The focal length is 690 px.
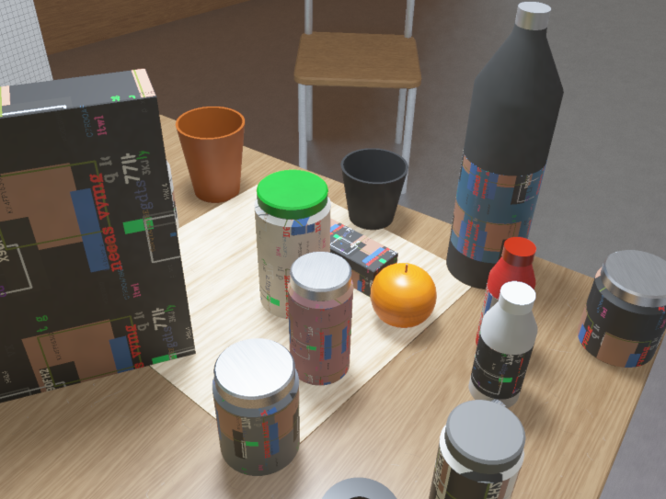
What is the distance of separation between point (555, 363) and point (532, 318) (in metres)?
0.13

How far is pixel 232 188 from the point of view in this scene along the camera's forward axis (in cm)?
92.9

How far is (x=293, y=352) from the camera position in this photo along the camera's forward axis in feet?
2.19

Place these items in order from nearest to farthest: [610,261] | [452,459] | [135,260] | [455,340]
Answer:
1. [452,459]
2. [135,260]
3. [610,261]
4. [455,340]

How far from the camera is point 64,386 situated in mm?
677

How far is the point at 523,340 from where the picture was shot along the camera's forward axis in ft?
2.01

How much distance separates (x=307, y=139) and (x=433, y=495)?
2.51 metres

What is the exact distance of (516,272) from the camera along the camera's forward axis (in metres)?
0.66

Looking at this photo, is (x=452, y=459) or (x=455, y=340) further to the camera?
(x=455, y=340)

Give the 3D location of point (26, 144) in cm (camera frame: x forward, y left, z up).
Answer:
(52.3, 22.9, 7.8)

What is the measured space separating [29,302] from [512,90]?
479 mm

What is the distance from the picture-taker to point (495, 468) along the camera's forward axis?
47.2cm

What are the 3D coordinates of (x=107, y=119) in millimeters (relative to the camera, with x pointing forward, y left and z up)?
(533, 172, 99)

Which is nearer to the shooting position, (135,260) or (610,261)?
(135,260)

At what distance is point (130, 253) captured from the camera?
613 millimetres

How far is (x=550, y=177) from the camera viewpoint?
9.053 ft

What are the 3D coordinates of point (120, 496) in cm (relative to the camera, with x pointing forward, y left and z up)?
(58.9, 18.0, -21.0)

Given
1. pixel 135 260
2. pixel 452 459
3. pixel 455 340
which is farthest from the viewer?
pixel 455 340

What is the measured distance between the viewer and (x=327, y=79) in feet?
7.76

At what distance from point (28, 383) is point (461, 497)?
416 mm

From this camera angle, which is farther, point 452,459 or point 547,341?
point 547,341

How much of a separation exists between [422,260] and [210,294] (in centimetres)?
25.6

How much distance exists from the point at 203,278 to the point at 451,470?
41.3 centimetres
